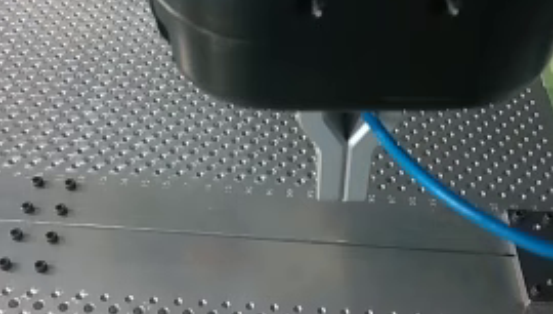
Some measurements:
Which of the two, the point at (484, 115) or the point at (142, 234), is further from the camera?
the point at (484, 115)
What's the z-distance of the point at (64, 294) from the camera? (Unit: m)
0.517 m
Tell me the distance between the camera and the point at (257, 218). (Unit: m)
0.578 m
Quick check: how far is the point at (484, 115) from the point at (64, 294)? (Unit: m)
0.468 m
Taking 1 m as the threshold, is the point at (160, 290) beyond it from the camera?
no
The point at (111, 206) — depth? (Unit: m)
0.579 m
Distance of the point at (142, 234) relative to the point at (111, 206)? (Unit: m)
0.045 m
